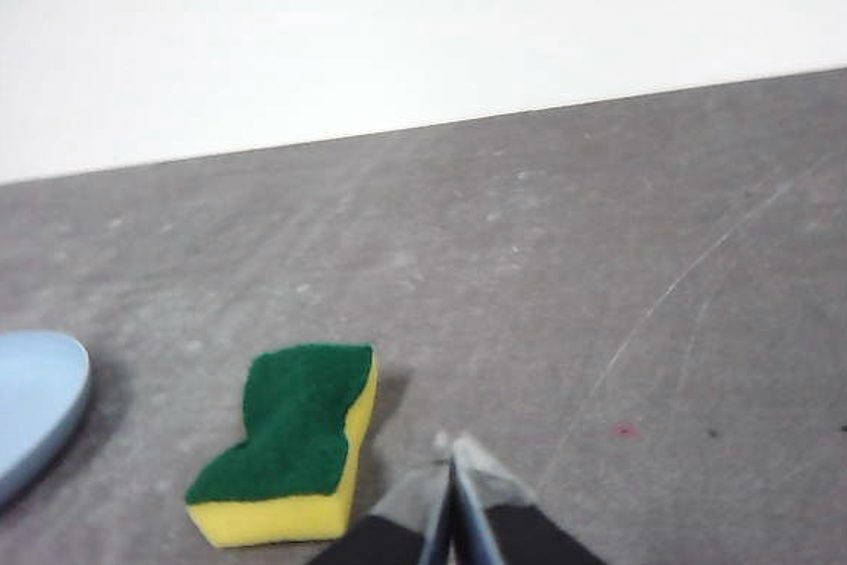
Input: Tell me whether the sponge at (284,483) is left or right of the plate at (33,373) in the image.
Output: right
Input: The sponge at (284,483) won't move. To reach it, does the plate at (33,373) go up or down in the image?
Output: down
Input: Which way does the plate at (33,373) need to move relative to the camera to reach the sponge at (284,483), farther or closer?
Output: closer
